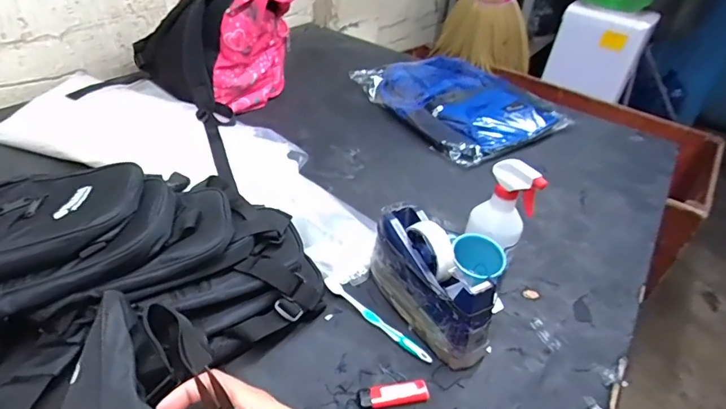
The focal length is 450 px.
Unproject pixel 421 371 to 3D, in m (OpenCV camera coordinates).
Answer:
(0.072, 0.207, 0.556)

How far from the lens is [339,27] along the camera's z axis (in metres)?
1.618

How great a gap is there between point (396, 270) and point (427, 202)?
24.0 cm

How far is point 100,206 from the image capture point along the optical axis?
0.497m

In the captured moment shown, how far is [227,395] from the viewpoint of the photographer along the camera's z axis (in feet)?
1.048

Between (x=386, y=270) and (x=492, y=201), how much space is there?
18.2 cm

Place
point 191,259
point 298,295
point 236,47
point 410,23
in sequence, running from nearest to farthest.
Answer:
point 191,259
point 298,295
point 236,47
point 410,23

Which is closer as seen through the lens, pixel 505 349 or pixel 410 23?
pixel 505 349

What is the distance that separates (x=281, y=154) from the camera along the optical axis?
839 millimetres

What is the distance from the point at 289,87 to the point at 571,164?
0.701m

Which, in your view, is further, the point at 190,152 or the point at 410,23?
the point at 410,23

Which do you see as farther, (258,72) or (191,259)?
(258,72)

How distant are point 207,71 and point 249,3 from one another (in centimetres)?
15.8

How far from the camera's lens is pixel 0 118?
880 millimetres

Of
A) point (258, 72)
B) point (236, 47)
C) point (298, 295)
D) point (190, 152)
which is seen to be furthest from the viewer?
point (258, 72)

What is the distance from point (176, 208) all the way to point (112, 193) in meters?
0.070

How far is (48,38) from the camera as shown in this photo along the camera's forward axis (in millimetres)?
991

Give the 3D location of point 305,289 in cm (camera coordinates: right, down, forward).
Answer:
(-7.4, 10.8, 57.2)

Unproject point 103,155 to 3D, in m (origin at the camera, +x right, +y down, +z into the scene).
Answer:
(-0.465, -0.088, 0.802)

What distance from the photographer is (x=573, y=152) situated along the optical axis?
1.020 m

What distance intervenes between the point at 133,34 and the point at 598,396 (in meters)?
1.240

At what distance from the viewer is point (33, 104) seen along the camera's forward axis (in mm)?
877

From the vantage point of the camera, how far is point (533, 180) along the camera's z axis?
1.940 ft
